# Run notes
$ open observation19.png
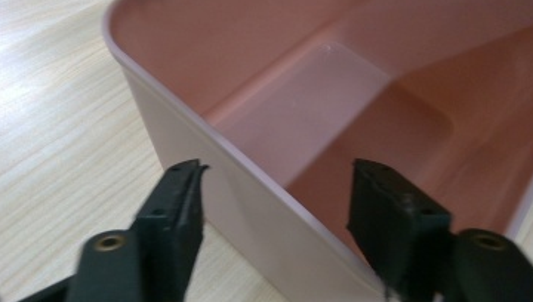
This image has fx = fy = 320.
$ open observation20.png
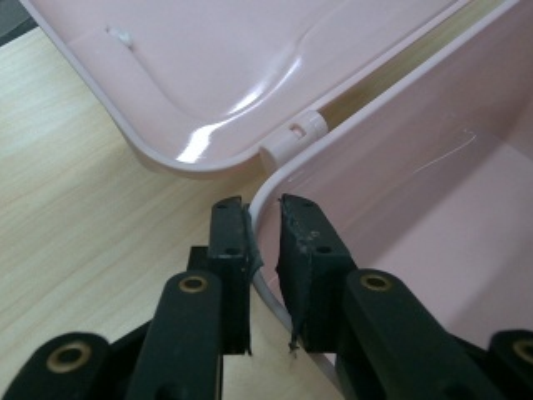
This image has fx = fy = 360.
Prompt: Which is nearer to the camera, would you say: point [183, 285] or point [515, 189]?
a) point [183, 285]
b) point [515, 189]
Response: a)

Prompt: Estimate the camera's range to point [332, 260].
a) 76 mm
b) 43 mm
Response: a)

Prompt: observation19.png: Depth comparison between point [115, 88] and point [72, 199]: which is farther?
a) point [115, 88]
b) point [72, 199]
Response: a)

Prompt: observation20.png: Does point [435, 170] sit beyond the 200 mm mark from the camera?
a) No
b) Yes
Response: b)

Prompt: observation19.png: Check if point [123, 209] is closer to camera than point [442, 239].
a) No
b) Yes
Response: a)

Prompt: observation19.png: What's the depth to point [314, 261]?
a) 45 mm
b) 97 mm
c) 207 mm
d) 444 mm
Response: b)

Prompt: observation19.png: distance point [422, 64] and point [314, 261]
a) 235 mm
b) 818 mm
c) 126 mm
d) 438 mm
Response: a)

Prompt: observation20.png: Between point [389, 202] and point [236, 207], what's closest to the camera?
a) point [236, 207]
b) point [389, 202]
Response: a)

